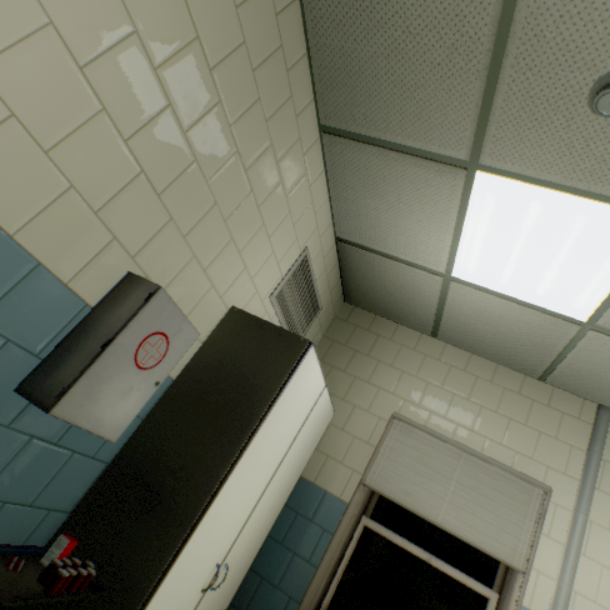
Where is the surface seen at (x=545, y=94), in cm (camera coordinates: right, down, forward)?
(106, -92, 169)

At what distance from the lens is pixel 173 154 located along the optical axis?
1.73 metres

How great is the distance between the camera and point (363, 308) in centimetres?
407

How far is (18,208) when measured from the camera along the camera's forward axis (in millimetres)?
1324

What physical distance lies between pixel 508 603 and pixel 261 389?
237 centimetres

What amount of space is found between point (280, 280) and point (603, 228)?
197cm

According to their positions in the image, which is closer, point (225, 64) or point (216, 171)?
point (225, 64)

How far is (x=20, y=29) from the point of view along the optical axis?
118 cm

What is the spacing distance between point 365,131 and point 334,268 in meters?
1.44

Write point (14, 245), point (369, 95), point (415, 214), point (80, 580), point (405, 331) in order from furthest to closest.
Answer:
point (405, 331) > point (415, 214) > point (369, 95) > point (80, 580) > point (14, 245)

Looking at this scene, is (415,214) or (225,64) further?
(415,214)

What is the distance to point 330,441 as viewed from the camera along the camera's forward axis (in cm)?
343

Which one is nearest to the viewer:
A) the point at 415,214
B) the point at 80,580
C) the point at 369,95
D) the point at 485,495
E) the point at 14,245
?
the point at 14,245

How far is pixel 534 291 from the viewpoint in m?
2.60

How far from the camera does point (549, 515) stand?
2823mm

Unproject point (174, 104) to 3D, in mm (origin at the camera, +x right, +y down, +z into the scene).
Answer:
(-499, -780, 1653)

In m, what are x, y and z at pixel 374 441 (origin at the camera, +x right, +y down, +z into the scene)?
(0.61, 1.19, 3.36)

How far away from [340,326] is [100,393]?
271 cm

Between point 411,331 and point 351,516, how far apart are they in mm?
1763

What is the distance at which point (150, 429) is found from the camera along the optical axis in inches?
82.0

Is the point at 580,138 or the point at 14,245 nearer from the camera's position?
the point at 14,245

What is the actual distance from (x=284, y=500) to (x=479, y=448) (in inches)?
65.0

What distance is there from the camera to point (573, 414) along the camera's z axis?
318cm
